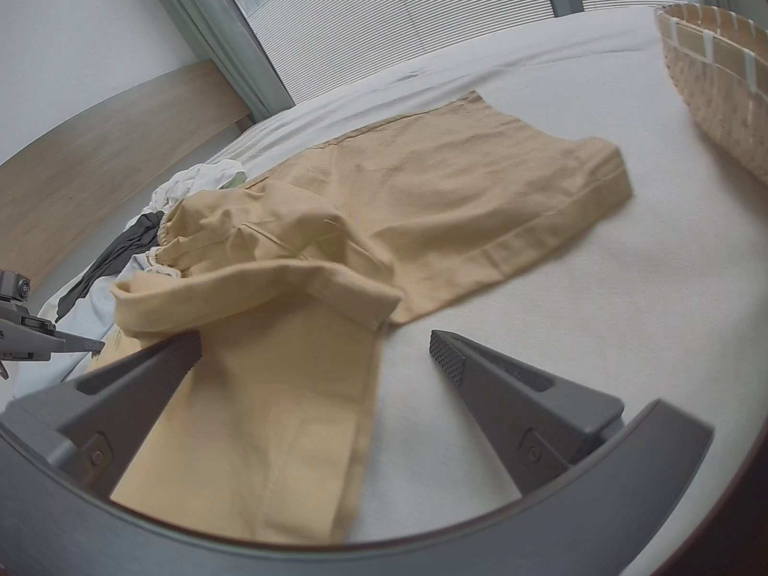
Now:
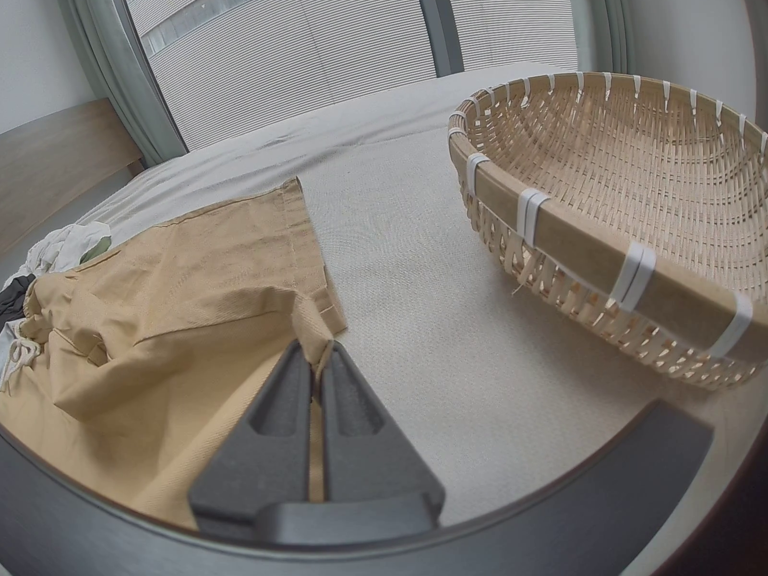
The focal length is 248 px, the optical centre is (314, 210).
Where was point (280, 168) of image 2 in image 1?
[436, 90]
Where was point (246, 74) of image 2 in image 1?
[352, 20]
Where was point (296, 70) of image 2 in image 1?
[406, 13]
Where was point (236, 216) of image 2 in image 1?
[415, 127]
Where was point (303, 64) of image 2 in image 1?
[412, 5]
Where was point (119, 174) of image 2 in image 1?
[228, 130]
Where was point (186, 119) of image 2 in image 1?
[292, 72]
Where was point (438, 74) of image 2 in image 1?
[555, 13]
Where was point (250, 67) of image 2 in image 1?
[356, 13]
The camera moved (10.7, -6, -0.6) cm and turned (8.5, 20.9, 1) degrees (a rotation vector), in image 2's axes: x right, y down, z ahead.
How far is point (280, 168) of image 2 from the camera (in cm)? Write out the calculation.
Match in image 1: (436, 90)
Lens distortion: too large to triangulate
Depth by eye ≈ 39.9 cm
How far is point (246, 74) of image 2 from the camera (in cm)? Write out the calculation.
Match in image 1: (352, 20)
Lens distortion: too large to triangulate
Depth by eye ≈ 104.3 cm
